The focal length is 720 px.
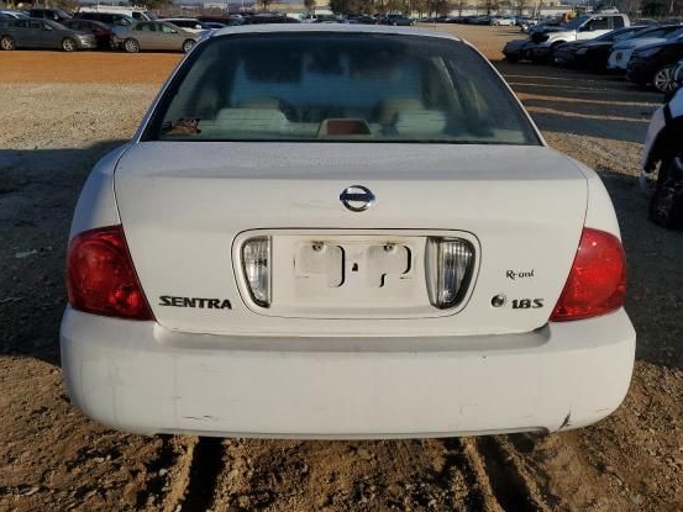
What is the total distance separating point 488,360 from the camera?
2.16 metres

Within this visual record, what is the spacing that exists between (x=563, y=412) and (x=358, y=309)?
72 cm

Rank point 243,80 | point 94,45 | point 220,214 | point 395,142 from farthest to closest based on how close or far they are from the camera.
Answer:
1. point 94,45
2. point 243,80
3. point 395,142
4. point 220,214

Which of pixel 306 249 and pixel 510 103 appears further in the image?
pixel 510 103

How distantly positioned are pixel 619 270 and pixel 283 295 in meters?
1.08

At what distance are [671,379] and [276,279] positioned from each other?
7.56 feet

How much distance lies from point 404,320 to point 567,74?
76.1ft

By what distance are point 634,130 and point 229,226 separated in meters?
10.7

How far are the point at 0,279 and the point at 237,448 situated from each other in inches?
97.6

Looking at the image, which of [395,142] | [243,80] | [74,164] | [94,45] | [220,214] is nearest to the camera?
[220,214]

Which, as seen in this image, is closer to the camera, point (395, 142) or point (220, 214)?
point (220, 214)

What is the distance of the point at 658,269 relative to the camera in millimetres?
4952

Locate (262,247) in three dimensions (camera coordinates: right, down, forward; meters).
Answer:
(-0.24, -0.03, 2.14)

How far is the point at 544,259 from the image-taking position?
2180mm

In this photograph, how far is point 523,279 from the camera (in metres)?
2.19

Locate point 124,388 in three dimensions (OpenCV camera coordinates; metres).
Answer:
(-0.66, 0.40, 2.17)

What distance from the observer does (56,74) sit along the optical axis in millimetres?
20871

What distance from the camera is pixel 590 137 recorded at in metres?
10.5

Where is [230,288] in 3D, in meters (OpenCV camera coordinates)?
(-0.33, 0.10, 2.13)

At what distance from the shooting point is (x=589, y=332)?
2262mm

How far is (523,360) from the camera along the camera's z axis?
7.12 ft

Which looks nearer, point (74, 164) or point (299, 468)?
point (299, 468)

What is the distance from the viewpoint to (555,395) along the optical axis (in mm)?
2215
